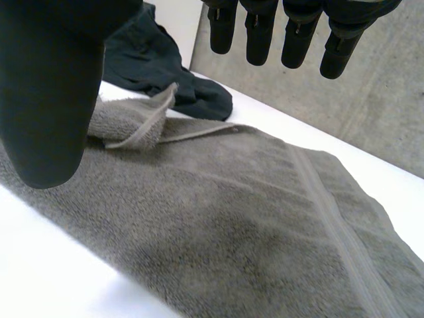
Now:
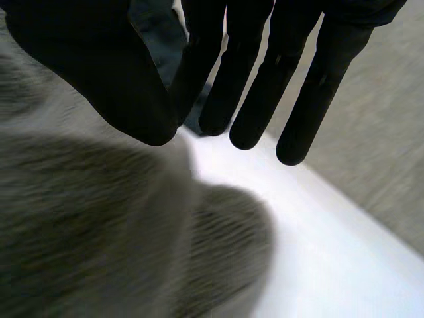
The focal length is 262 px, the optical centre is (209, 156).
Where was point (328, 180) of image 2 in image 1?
[311, 123]
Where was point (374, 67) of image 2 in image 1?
[324, 29]
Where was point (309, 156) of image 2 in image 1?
[293, 109]
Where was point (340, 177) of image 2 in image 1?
[319, 119]
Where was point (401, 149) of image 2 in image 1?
[356, 88]
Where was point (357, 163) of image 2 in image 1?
[328, 105]
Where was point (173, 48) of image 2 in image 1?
[168, 57]
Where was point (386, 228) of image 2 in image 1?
[357, 146]
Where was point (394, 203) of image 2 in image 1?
[359, 127]
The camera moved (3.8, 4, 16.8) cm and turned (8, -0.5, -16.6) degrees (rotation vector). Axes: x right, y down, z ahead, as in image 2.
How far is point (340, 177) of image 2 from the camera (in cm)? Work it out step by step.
In image 1: (319, 119)
Lens distortion: small
Without the rotation = (319, 119) rotated by (-8, 0.5, 16.6) degrees = (322, 189)
Disparity in x = 322 - 340 = -18 px
Pixels from centre = 322 - 209 = 113 px
Depth = (focal length * move right - pixels from centre * move ahead) / disparity = (262 * 3.8 - 113 * 16.8) / (-18) = (995.6 - 1898.4) / (-18) = -902.8 / (-18) = 50.2 cm
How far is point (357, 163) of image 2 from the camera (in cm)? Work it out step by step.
In image 1: (328, 105)
Lens distortion: small
Without the rotation = (328, 105) rotated by (-8, 0.5, 16.6) degrees = (334, 178)
Disparity in x = 334 - 357 = -23 px
Pixels from centre = 334 - 209 = 125 px
Depth = (focal length * move right - pixels from centre * move ahead) / disparity = (262 * 3.8 - 125 * 16.8) / (-23) = (995.6 - 2100) / (-23) = -1104.4 / (-23) = 48.0 cm
